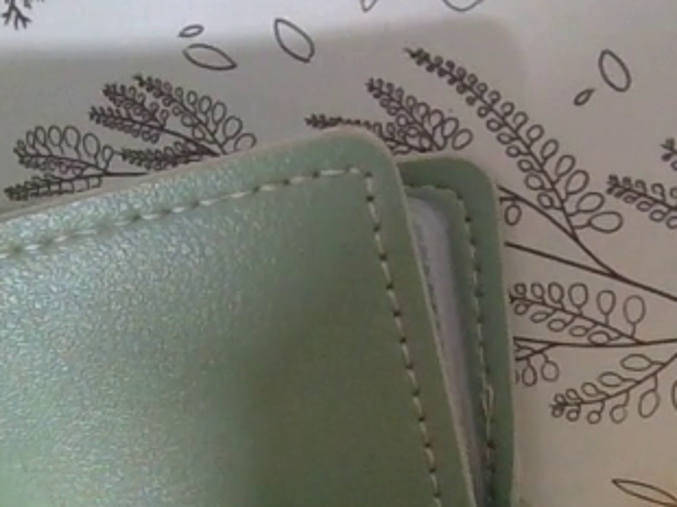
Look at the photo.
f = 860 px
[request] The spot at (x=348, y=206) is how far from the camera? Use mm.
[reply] 80 mm
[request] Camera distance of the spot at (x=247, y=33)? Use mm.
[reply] 97 mm
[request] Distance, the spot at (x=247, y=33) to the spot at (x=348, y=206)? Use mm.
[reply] 29 mm
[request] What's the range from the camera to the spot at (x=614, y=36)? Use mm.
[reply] 87 mm
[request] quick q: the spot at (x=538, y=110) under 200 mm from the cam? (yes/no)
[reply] yes
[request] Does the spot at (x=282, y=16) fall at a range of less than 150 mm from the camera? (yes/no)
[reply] yes
